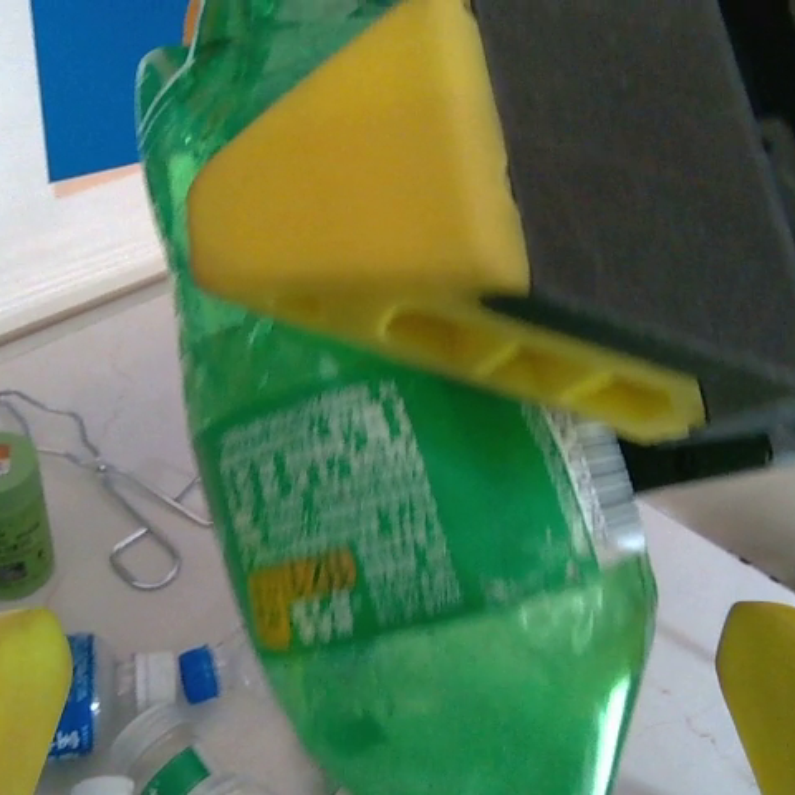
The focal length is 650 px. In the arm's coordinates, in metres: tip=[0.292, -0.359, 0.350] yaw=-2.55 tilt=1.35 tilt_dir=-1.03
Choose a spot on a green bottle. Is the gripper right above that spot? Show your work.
Green bottle: at (433, 539)
Spot straight below the gripper: (391, 639)
Gap right in the picture ≈ -0.001 m
Gap up in the picture ≈ -0.003 m
Picture right, in the arm's axes = (cos(yaw), sin(yaw)) = (cos(-2.55), sin(-2.55)) = (-0.830, -0.558)
Picture up, in the arm's axes = (-sin(yaw), cos(yaw)) = (0.558, -0.830)
Move = gap right × picture right + gap up × picture up = -0.001 × (-0.830, -0.558) + (-0.003) × (0.558, -0.830) = (-0.001, 0.003) m
New position = tip + move = (0.292, -0.359) + (-0.001, 0.003) = (0.291, -0.356) m
Length of the move = √((-0.001)² + 0.003²) = 0.003 m
Lined up (within 0.02 m)? 0.003 < 0.02, so yes
